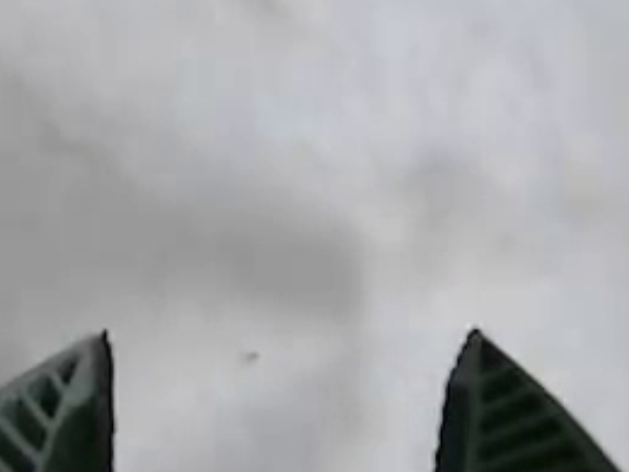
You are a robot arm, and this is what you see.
- For this image, determine the depth of the spot at pixel (105, 240). Give it in inches.
= 5.5
- Estimate depth: the spot at pixel (477, 151). Give it in inches.
= 5.4
- Give me the direct distance from the spot at pixel (388, 313) to the spot at pixel (165, 223). Give it in inches.
= 1.2
- How far off is the spot at pixel (165, 223) from whoever took this picture, in inches?
= 5.5
- Let me check the distance from the spot at pixel (240, 260) to the spot at pixel (175, 373). Give it in inches.
= 0.7
- Depth estimate for the spot at pixel (388, 313), please. Give it in inches.
= 5.6
- In the actual world, the spot at pixel (339, 35) is how far from the spot at pixel (477, 151), in inches?
= 0.9
- what is distance of the spot at pixel (240, 260) to the camera
Give it in inches.
= 5.5
